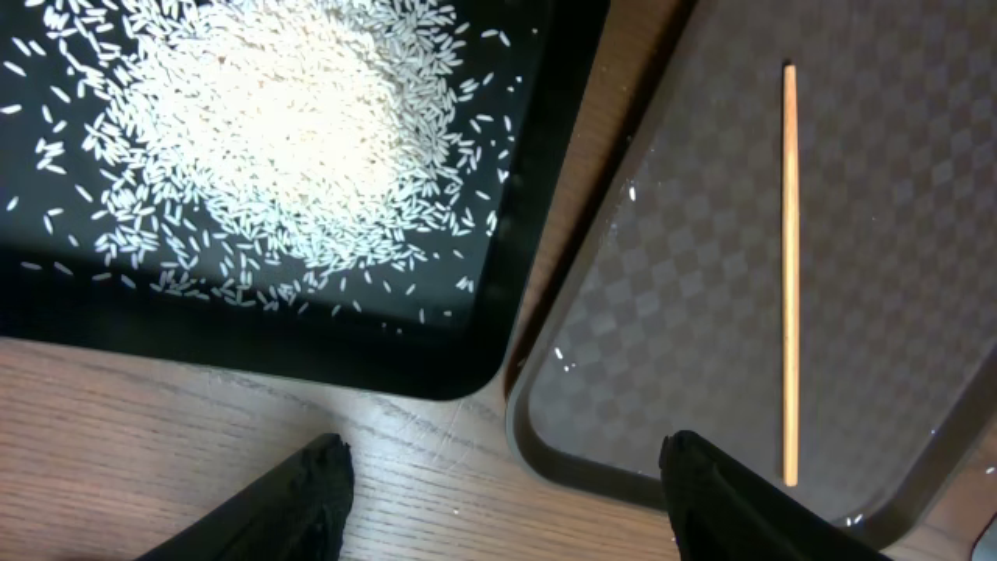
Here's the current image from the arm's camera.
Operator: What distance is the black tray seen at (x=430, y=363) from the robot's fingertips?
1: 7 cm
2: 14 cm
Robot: 2
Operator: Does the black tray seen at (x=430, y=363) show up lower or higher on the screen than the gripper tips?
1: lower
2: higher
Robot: 2
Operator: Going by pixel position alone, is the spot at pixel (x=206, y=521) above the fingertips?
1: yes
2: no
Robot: 2
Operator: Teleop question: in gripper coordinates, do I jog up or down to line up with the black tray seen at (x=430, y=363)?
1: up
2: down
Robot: 2
